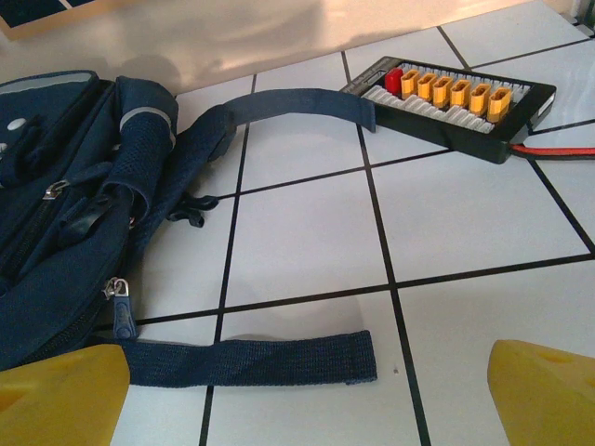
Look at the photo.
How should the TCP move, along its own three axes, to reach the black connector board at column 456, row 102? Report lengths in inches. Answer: 4.3 in to the right, then 1.4 in up, then 7.9 in forward
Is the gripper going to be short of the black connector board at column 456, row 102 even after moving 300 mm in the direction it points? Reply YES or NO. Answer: NO
